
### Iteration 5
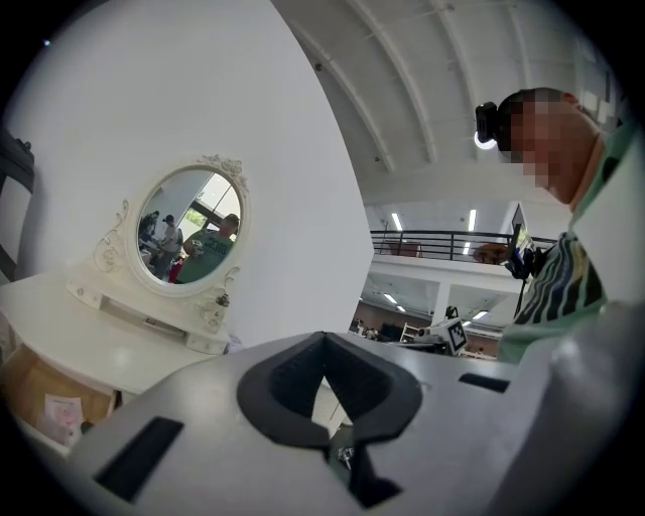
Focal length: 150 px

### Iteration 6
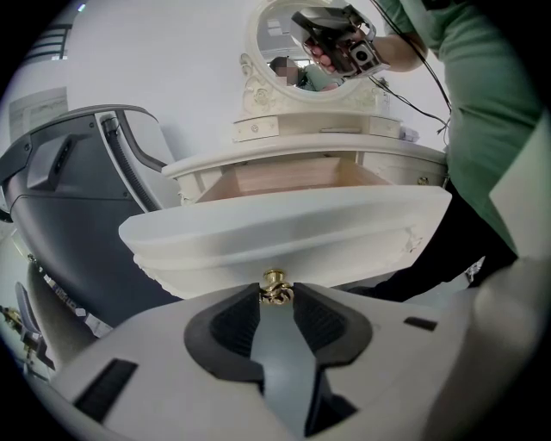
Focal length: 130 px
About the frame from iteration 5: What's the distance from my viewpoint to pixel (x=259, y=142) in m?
0.70 m
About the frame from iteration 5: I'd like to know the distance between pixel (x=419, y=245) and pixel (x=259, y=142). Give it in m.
3.77 m
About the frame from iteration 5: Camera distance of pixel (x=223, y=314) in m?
0.58 m
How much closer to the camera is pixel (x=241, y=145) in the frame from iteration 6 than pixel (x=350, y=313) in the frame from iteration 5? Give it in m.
1.36 m
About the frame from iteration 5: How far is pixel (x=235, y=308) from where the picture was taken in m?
0.70 m
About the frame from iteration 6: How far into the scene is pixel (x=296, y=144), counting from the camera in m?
0.22 m
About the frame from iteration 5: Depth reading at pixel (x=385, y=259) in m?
3.50 m
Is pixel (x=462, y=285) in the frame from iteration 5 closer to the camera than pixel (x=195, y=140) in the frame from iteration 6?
Nope
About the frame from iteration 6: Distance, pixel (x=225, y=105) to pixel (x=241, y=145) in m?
0.49 m
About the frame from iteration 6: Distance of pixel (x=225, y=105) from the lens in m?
0.47 m
